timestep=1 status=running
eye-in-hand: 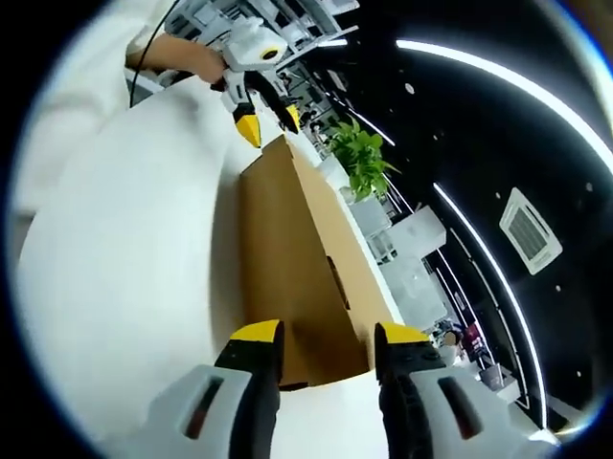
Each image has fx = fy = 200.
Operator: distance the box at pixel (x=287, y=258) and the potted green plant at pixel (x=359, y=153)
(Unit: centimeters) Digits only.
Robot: 71
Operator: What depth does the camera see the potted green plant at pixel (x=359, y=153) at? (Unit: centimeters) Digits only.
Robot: 75
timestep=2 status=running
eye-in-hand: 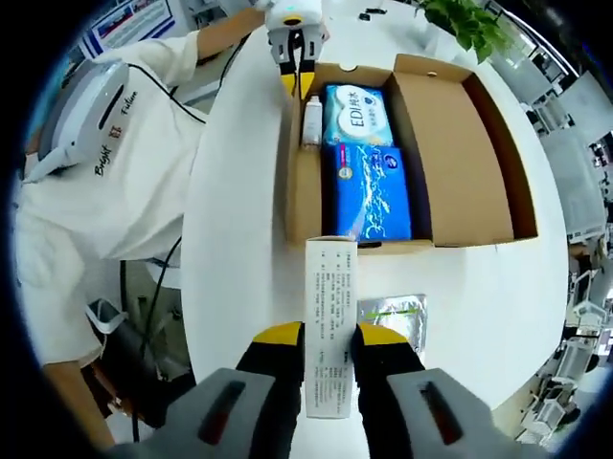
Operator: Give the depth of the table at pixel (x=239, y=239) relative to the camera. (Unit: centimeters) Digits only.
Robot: 28
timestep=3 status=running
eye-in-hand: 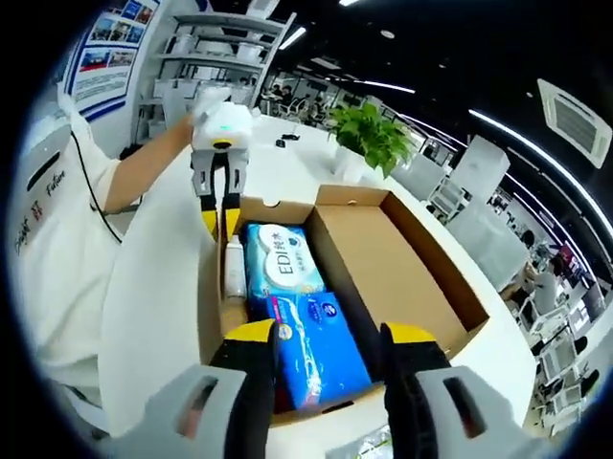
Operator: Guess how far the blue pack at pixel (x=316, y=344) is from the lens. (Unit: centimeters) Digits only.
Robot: 19
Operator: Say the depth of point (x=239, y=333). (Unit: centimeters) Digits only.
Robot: 8
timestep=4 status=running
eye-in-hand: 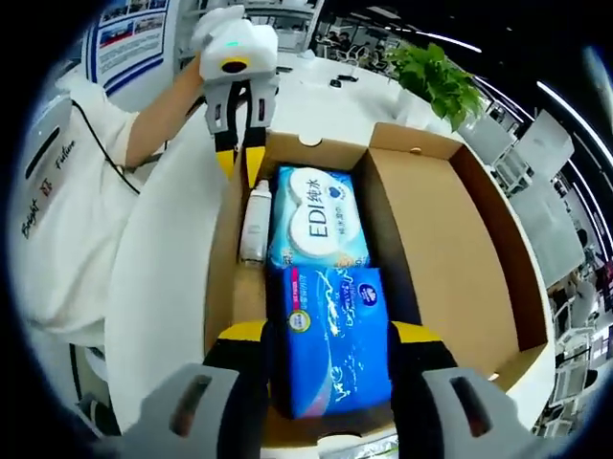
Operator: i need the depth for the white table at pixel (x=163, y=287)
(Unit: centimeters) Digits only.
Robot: 18
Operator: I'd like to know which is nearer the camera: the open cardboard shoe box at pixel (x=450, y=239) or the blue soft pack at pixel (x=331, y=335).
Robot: blue soft pack
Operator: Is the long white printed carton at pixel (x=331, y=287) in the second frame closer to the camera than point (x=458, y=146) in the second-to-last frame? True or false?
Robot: True.
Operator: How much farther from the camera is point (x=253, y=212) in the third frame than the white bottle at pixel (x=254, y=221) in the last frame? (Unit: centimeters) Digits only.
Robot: 10
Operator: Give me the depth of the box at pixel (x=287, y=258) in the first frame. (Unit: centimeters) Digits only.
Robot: 16
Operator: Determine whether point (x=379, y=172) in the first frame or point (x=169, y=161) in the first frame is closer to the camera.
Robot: point (x=169, y=161) in the first frame
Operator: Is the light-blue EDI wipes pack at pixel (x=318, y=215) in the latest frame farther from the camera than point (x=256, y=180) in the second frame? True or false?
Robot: False.
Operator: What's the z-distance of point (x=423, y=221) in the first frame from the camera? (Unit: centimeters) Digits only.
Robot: 487
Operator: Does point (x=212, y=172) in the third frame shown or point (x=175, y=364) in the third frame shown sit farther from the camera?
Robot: point (x=212, y=172) in the third frame shown
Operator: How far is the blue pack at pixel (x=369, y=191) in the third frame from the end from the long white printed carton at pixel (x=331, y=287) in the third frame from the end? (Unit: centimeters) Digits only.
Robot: 16
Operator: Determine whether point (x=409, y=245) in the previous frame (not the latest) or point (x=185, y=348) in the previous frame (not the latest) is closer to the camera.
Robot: point (x=185, y=348) in the previous frame (not the latest)
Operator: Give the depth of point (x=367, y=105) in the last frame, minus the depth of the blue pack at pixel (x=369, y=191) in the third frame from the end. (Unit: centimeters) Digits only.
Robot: 38
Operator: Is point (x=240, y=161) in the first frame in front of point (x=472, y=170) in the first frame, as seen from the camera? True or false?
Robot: True.
